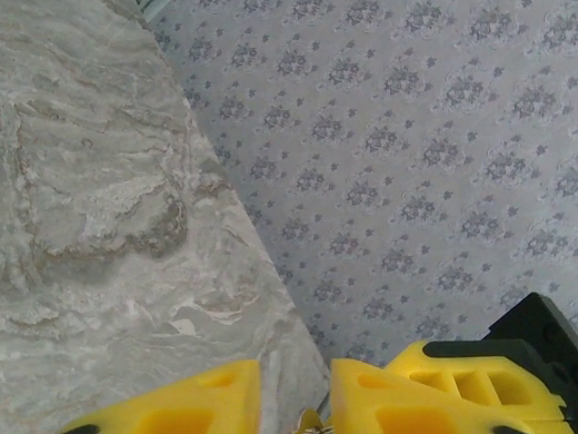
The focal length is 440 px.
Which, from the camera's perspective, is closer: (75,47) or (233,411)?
(233,411)

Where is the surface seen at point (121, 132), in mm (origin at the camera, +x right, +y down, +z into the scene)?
(-210, -105, 546)

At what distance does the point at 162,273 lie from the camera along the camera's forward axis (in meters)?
0.499

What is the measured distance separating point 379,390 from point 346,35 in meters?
0.643

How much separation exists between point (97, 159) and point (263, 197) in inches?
12.16

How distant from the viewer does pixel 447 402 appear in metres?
0.070

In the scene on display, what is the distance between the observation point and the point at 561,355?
142 mm

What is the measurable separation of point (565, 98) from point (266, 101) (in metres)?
0.423

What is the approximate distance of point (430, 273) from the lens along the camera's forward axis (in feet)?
2.137

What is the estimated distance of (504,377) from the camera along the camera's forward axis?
0.410 ft

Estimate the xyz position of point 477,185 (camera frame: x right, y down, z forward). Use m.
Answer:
(0.261, -0.044, 0.603)

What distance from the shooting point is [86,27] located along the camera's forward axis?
57.8 centimetres

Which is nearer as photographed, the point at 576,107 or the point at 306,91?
the point at 576,107

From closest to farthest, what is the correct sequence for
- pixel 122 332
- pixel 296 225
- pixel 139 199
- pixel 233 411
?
1. pixel 233 411
2. pixel 122 332
3. pixel 139 199
4. pixel 296 225

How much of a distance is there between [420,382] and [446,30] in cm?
57.8

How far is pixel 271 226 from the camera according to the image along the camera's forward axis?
749mm

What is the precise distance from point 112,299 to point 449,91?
1.635 feet

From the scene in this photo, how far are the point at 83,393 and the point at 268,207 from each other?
436 millimetres

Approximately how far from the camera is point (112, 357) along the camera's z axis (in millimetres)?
403

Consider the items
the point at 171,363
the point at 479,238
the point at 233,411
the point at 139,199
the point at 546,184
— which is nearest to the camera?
the point at 233,411

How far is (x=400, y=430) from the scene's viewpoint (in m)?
0.072

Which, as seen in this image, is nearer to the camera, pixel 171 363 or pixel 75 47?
pixel 171 363

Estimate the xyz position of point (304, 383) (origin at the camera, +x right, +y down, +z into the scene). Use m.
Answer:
(0.021, 0.237, 0.618)
